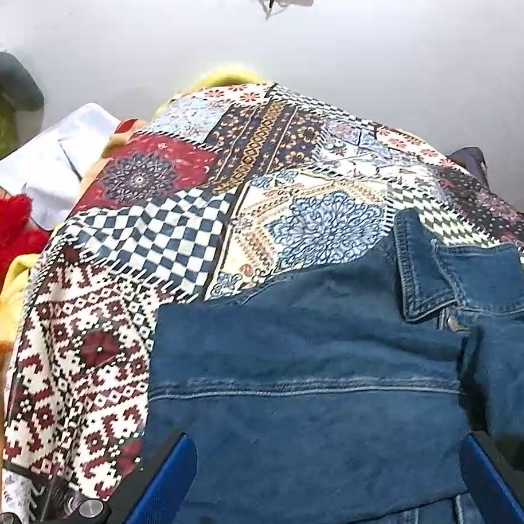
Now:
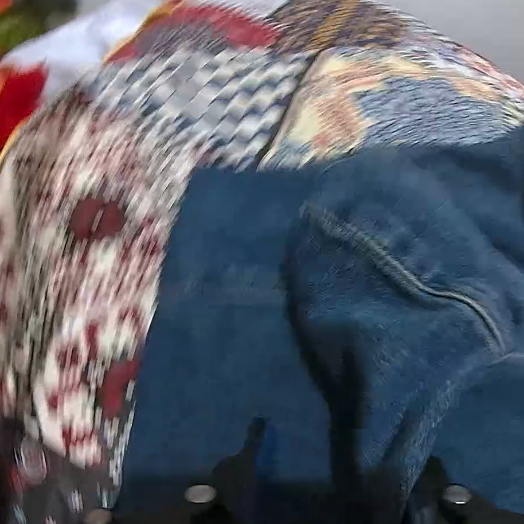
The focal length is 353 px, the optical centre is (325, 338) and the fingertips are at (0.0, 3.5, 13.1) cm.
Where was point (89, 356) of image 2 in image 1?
[108, 441]
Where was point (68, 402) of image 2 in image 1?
[97, 471]
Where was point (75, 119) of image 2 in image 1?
[70, 272]
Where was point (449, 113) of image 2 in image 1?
[342, 226]
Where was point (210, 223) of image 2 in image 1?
[174, 349]
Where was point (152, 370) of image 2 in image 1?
[150, 448]
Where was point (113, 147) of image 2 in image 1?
[101, 292]
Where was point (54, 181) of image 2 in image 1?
[65, 321]
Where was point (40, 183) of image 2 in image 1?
[56, 324]
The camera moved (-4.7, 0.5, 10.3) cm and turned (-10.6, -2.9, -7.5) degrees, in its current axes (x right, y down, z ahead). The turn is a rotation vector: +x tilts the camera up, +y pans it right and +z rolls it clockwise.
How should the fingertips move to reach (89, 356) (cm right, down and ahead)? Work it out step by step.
Same point in image 1: (108, 441)
Lens distortion: too large to triangulate
Depth ≈ 15.3 cm
Right of the camera ≈ -12.2 cm
Down from the camera ≈ 0.9 cm
Offset = (right, down, depth) − fingertips = (-12.2, 0.9, 15.3) − (0.0, 3.5, 13.1) = (-12.2, -2.6, 2.2) cm
Is that point where the fingertips would close? no
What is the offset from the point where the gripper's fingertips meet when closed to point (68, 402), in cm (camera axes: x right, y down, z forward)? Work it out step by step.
Same point in image 1: (97, 471)
Lens distortion: too large to triangulate
Depth ≈ 14.1 cm
Right of the camera ≈ -12.9 cm
Down from the camera ≈ 3.2 cm
Offset = (right, down, depth) − fingertips = (-12.9, 3.2, 14.1) − (0.0, 3.5, 13.1) = (-12.9, -0.3, 1.0) cm
Is that point where the fingertips would close? no
